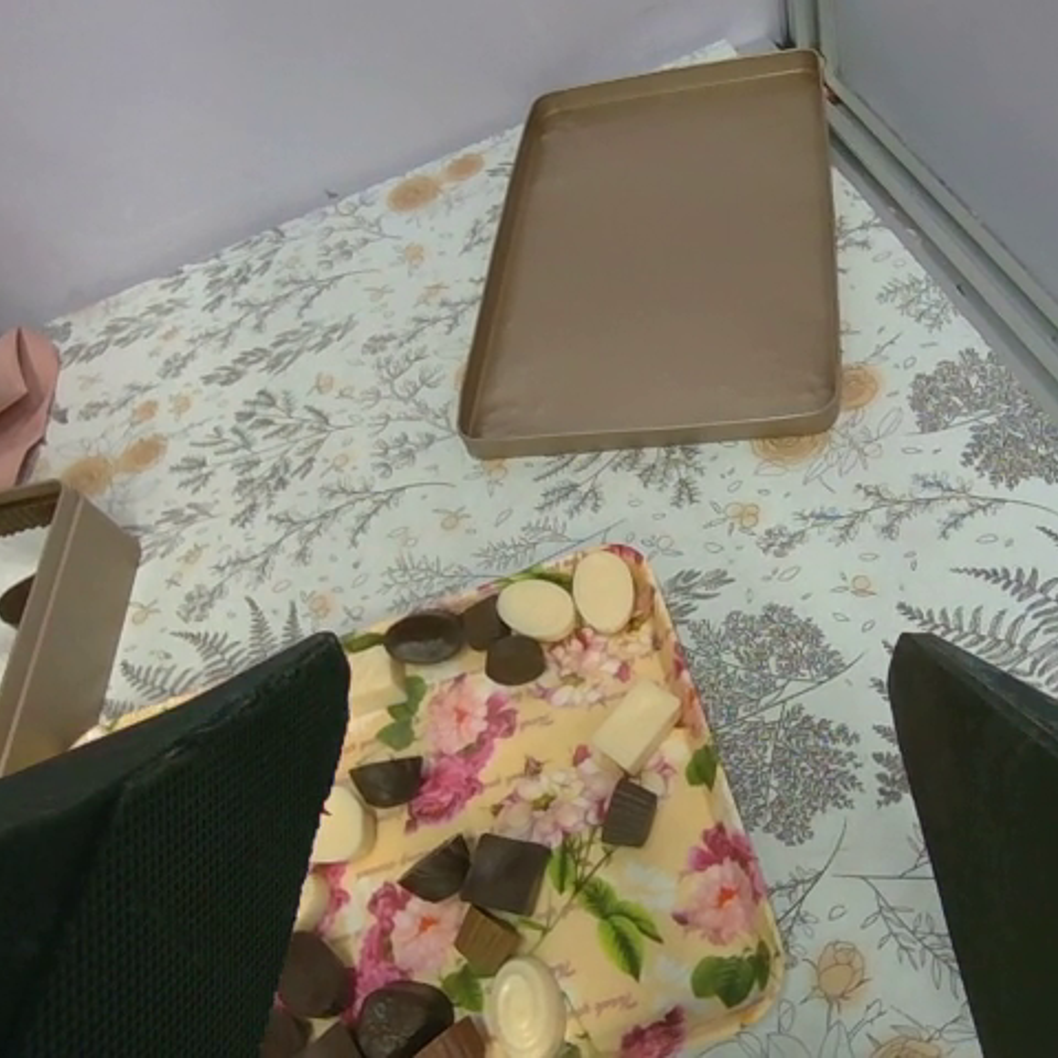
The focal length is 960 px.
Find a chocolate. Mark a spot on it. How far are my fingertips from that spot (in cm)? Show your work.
Where the fingertips would meet: pixel (621, 657), depth ~ 14.9 cm
Chocolate: pixel (510, 860), depth ~ 36.7 cm
Ahead = object depth - fingertip depth = 36.7 - 14.9 = 21.8 cm
Right of the fingertips ~ -4.4 cm
Down from the fingertips ~ 10.5 cm
Distance = sqrt(ahead**2 + right**2 + down**2) = sqrt(21.8**2 + (-4.4)**2 + 10.5**2) = 24.6 cm
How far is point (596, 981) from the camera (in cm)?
35.3
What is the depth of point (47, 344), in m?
0.65
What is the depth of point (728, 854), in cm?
36.6
